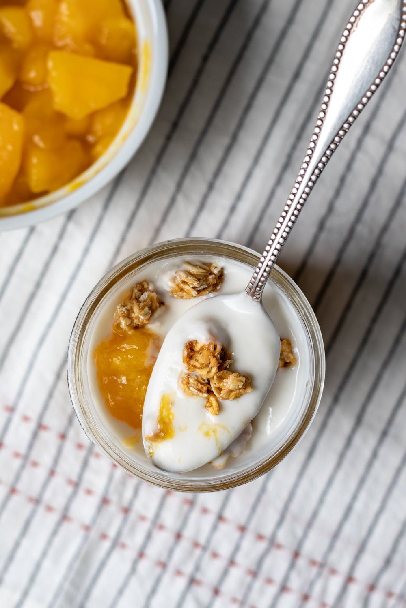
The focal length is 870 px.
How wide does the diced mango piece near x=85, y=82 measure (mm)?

18 mm

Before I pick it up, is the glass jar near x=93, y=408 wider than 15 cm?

no

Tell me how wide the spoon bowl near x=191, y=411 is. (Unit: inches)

1.3 in

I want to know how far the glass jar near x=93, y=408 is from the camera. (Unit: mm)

263 mm

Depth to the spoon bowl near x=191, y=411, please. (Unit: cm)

24.8 cm

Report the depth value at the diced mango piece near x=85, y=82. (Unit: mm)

259 mm

